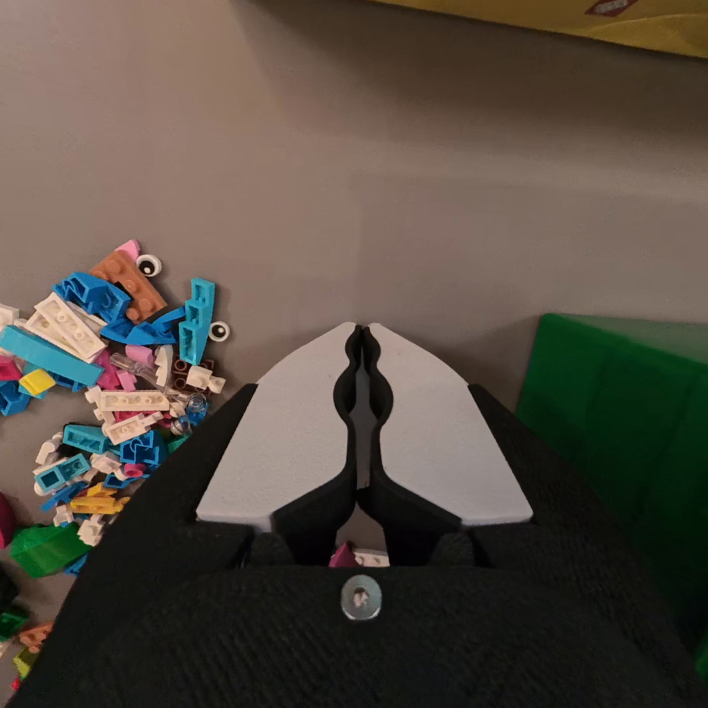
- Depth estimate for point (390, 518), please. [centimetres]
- Roughly 7.4 cm from the viewpoint.
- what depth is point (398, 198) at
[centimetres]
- Looks like 13.2 cm.
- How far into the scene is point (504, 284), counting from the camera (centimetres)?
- I'd estimate 14.5 cm.
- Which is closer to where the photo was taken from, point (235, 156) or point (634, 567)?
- Point (634, 567) is the nearer one.
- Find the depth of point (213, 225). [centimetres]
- Roughly 13.3 cm.
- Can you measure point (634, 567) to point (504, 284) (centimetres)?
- Around 11.0 cm, point to point.
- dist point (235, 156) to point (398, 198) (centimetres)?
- Roughly 5.9 cm.
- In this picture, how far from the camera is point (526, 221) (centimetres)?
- It's 13.6 cm away.
